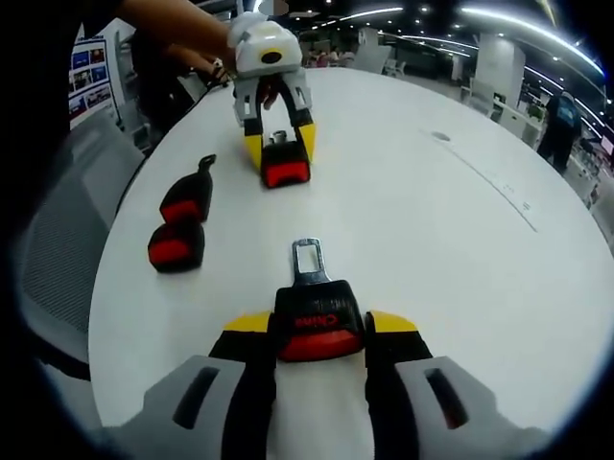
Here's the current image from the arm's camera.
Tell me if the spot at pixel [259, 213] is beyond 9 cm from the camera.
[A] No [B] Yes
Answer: B
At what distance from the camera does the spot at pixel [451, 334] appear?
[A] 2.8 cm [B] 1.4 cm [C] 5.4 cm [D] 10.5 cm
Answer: D
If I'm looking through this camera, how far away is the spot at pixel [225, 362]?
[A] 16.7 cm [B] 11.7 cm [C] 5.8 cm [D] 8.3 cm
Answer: C
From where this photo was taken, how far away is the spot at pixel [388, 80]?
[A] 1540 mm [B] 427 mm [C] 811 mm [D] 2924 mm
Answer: C
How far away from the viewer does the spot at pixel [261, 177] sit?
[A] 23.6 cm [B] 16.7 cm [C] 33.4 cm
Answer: A
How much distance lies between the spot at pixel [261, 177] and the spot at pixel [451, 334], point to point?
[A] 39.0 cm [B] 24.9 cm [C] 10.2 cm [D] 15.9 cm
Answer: B
